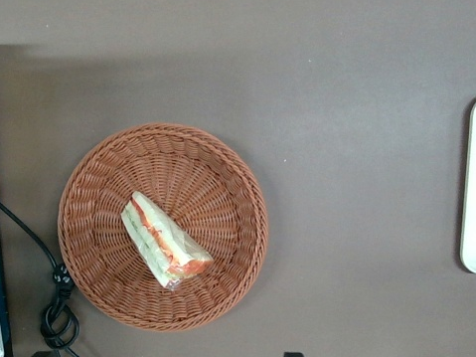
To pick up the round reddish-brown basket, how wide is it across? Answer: Around 29.0 cm, I'd say.
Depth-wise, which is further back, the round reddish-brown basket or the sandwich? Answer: The farther one is the round reddish-brown basket.
